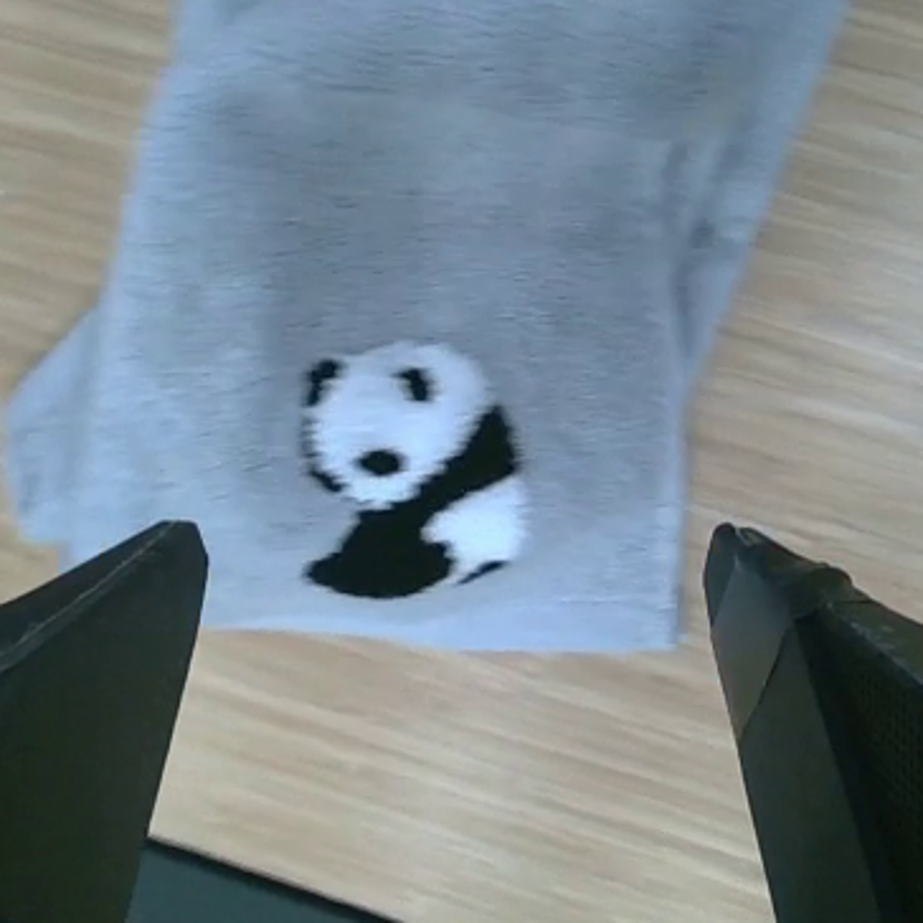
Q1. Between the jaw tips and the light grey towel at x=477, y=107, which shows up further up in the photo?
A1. the light grey towel at x=477, y=107

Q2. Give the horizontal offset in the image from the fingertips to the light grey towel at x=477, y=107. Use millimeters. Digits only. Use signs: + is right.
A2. 4

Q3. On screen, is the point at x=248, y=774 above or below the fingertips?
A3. below

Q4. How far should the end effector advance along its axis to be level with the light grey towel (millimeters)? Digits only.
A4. 101

